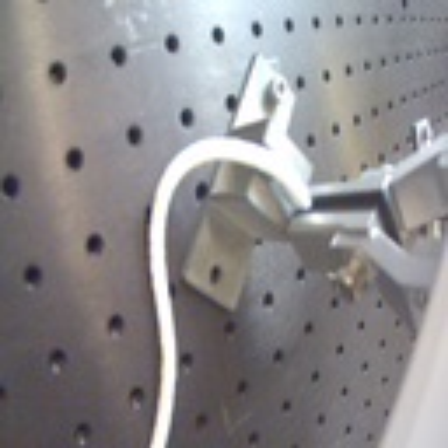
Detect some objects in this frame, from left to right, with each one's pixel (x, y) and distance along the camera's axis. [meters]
white cable: [215, 148]; 0.129 m
silver metal bracket: [243, 204]; 0.142 m

